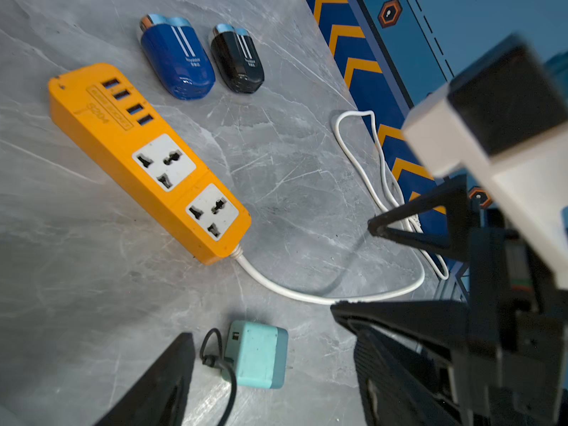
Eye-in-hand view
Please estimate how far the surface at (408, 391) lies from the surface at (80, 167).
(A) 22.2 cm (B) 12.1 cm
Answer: (A) 22.2 cm
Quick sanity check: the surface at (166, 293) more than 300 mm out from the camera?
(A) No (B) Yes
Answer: (A) No
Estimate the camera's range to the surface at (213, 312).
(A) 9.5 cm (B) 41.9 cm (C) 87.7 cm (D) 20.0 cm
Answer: (D) 20.0 cm
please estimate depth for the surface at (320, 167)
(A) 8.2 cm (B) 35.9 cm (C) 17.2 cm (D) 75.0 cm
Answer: (B) 35.9 cm
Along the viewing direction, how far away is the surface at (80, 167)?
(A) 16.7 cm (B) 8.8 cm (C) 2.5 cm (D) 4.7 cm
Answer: (A) 16.7 cm
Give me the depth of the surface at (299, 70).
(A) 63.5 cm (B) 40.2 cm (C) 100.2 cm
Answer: (B) 40.2 cm
